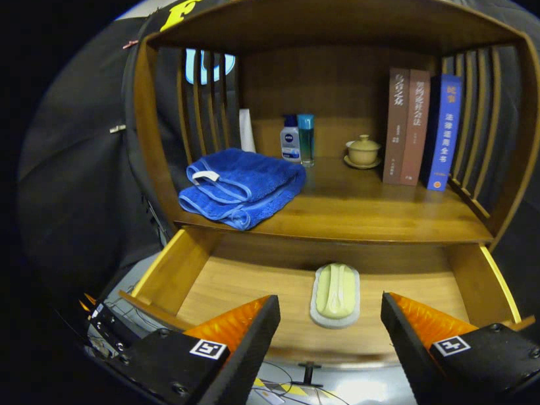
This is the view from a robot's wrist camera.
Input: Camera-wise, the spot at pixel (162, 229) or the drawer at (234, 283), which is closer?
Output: drawer at (234, 283)
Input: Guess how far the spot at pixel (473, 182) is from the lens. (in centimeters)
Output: 26.2
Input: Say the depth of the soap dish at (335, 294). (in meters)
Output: 0.275
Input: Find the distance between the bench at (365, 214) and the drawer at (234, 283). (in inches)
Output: 10.3
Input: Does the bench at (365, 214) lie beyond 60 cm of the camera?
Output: no
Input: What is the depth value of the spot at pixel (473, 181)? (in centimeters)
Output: 25.8
